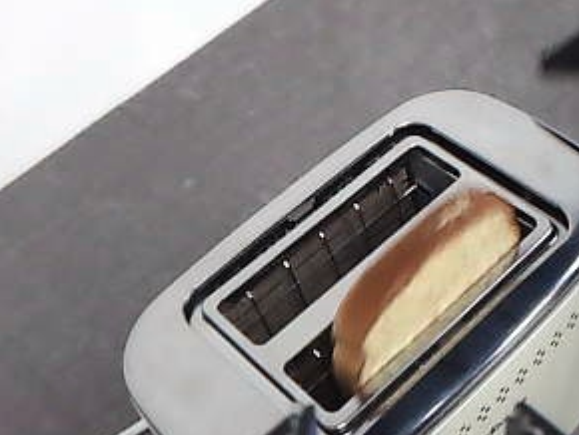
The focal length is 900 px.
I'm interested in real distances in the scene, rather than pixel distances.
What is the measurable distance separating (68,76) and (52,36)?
40 mm

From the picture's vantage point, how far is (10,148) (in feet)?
2.67

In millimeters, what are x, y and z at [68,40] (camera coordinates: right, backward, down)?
(-181, -798, -147)

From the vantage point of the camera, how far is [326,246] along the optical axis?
490 millimetres

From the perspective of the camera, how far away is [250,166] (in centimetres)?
76.8

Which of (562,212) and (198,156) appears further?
(198,156)

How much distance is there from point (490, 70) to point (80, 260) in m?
0.38

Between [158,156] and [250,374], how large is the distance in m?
0.41

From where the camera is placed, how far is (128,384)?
0.45 metres

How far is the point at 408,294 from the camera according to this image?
400 millimetres

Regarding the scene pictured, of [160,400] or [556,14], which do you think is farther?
[556,14]

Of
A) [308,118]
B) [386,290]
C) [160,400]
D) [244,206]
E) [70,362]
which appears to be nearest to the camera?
[386,290]

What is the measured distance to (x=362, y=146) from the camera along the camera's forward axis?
49.8 cm

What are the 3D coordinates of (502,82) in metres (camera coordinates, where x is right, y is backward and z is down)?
(0.182, -0.767, -0.116)

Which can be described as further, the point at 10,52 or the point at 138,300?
the point at 10,52

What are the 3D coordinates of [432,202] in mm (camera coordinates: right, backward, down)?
(74, -465, -8)

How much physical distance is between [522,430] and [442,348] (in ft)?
0.96

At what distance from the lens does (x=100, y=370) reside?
26.63 inches

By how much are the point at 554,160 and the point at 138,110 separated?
18.79 inches

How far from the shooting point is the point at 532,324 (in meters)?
0.41

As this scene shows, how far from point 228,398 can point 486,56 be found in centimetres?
48.0

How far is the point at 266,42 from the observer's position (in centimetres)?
86.7

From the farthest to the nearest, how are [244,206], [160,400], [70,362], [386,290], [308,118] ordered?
[308,118] > [244,206] > [70,362] > [160,400] > [386,290]
